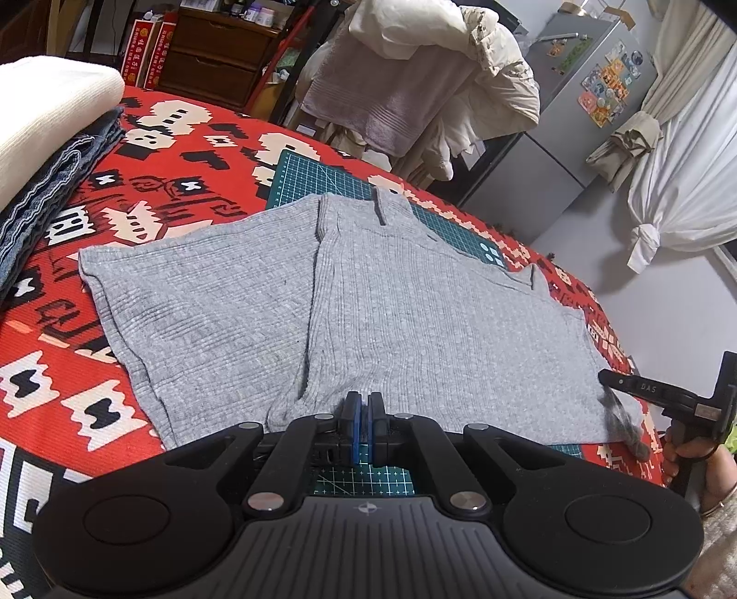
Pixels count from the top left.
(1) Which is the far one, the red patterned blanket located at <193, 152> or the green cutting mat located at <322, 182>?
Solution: the green cutting mat
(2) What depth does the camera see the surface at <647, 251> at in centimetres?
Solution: 106.3 cm
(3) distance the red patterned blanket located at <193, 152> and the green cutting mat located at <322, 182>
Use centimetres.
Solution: 12.7 cm
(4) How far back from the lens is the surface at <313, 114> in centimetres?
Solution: 74.2 cm
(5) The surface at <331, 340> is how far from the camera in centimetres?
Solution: 19.1 cm
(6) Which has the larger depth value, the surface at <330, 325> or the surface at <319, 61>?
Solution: the surface at <319, 61>
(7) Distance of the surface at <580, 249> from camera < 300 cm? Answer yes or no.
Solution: yes
